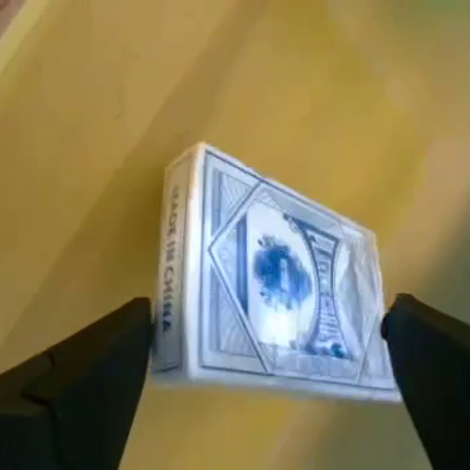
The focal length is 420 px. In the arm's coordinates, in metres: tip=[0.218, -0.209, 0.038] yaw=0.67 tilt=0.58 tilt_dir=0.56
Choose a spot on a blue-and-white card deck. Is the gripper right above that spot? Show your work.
Blue-and-white card deck: pixel (265, 287)
Spot straight below the gripper: (268, 312)
Error right in the picture ≈ 0.002 m
Error up in the picture ≈ 0.005 m
Picture right, in the arm's axes = (cos(yaw), sin(yaw)) = (cos(0.67), sin(0.67)) = (0.784, 0.621)
Picture up, in the arm's axes = (-sin(yaw), cos(yaw)) = (-0.621, 0.784)
Move = error right × picture right + error up × picture up = 0.002 × (0.784, 0.621) + 0.005 × (-0.621, 0.784) = (-0.002, 0.005) m
Goal = tip + move = (0.218, -0.209) + (-0.002, 0.005) = (0.216, -0.204) m
Distance to move = √((-0.002)² + 0.005²) = 0.005 m
Lined up (within 0.02 m)? 0.005 < 0.02, so yes
